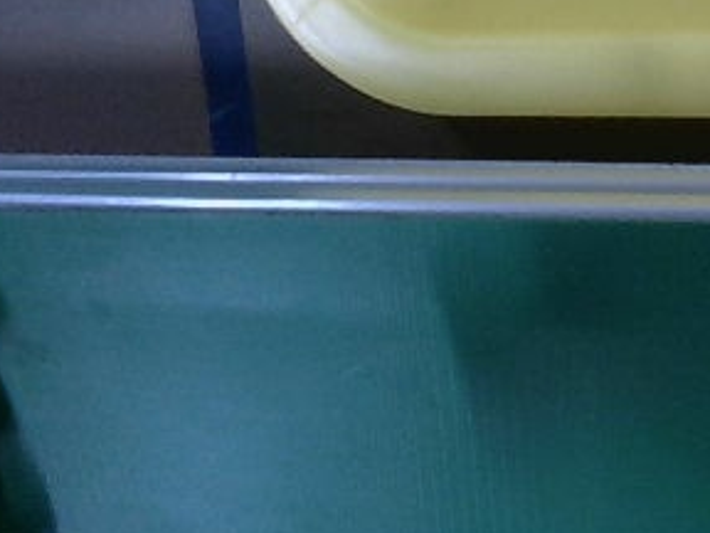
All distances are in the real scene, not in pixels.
measured distance the spot at pixel (11, 225) to the spot at pixel (568, 250): 3.4 in
depth of the spot at pixel (225, 388): 7.1 in
the spot at pixel (11, 225) camera depth: 7.2 in
the spot at pixel (587, 302) depth: 6.2 in
depth reading for the spot at pixel (417, 354): 6.6 in
the spot at pixel (131, 169) camera depth: 7.5 in
the spot at pixel (435, 526) z distance from camera: 7.0 in
3D distance between the spot at pixel (435, 526) and the spot at pixel (131, 169): 3.0 in
